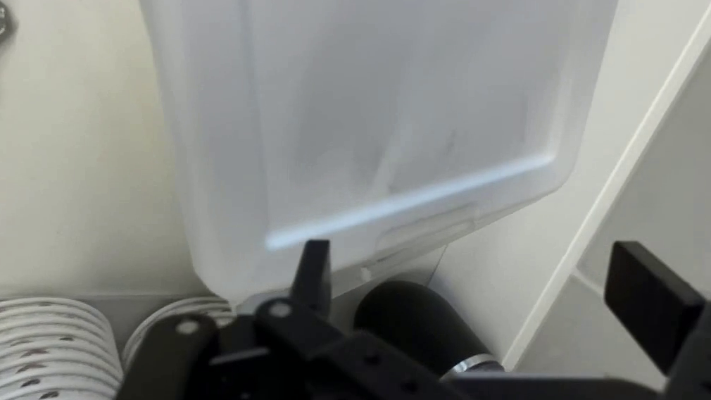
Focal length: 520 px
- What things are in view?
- Plastic container, black cylindrical object, stacked white items, black gripper
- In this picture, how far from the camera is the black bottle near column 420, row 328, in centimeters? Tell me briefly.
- About 40.4 centimetres from the camera.
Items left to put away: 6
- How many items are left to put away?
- 6 items
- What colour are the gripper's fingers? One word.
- Black
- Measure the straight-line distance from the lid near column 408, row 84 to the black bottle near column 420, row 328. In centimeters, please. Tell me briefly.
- Just about 26.4 centimetres.
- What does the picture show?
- A black gripper is in front of a translucent plastic container, with a black cylindrical object and stacks of white ridged items nearby.
